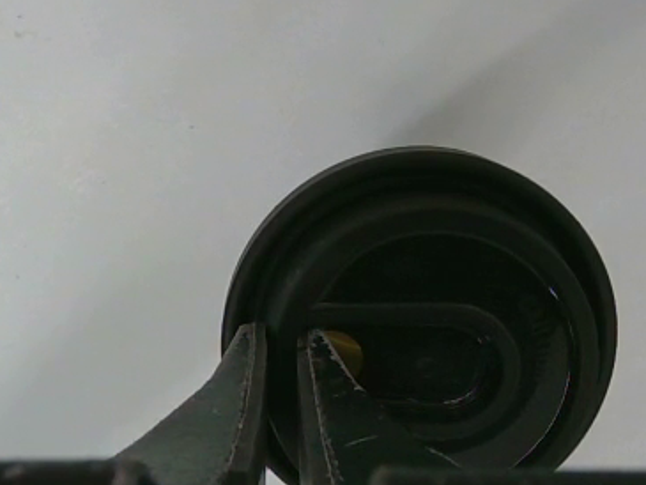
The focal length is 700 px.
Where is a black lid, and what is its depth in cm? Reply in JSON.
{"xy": [459, 291], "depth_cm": 14.7}
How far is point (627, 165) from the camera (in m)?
0.298
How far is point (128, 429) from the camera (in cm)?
31.1
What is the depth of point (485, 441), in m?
0.150
